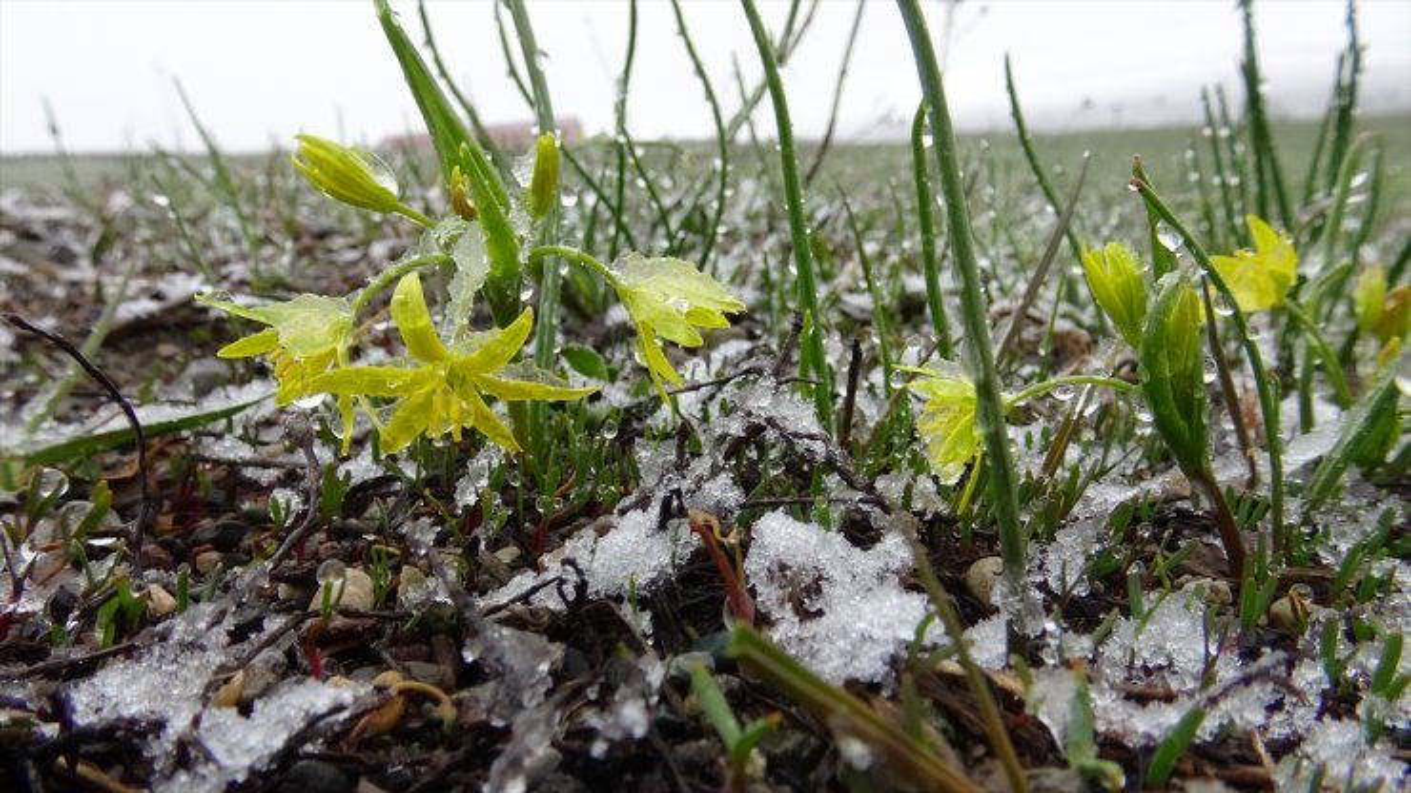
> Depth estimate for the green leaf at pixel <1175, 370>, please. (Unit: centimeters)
11.5 centimeters.
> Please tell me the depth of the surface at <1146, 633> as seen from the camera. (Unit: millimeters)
116 millimeters.
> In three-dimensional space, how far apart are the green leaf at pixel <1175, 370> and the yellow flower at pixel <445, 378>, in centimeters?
6.7 centimeters.
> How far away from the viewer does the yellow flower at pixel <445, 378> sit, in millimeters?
111 millimeters.
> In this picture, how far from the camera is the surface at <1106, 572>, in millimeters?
126 millimeters.
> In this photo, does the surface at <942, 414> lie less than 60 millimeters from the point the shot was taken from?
No.
